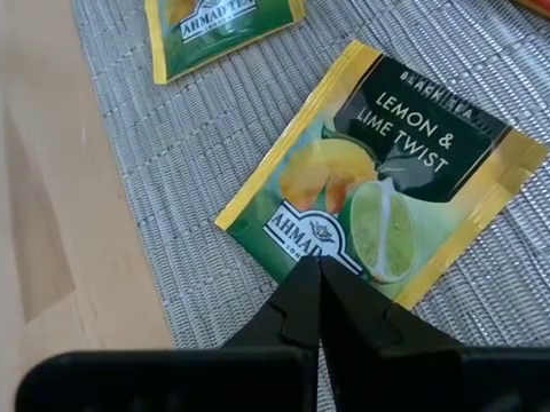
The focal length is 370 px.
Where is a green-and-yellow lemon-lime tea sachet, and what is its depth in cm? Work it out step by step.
Location: (393, 169)
Edge pixels: (291, 123), (461, 251)
Size in pixels = √((461 − 291)² + (251 − 123)²) = 213 px
Physical size ≈ 6.1 cm
Distance from the camera = focal length × physical size ÷ size in pixels = 370 × 6.1 ÷ 213 = 10.6 cm
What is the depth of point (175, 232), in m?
0.12
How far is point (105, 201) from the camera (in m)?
0.14
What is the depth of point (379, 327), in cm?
6.4
